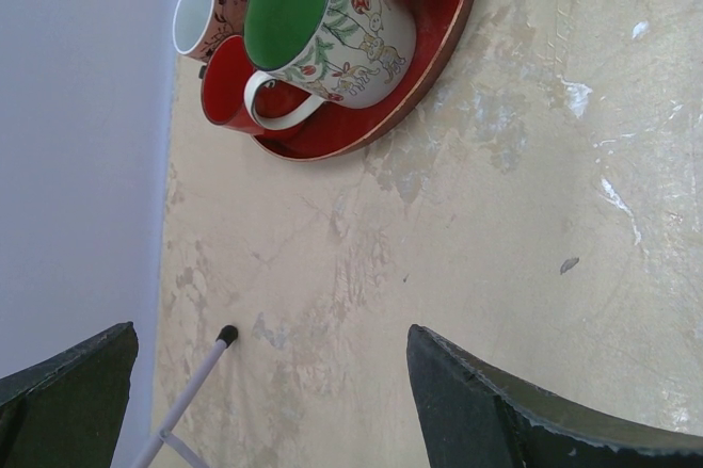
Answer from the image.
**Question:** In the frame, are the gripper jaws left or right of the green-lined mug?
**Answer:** Left

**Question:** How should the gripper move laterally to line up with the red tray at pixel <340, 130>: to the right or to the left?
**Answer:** Right

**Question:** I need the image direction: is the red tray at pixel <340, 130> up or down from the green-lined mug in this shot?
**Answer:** Down

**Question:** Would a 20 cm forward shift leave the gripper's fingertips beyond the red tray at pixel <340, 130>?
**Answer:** No

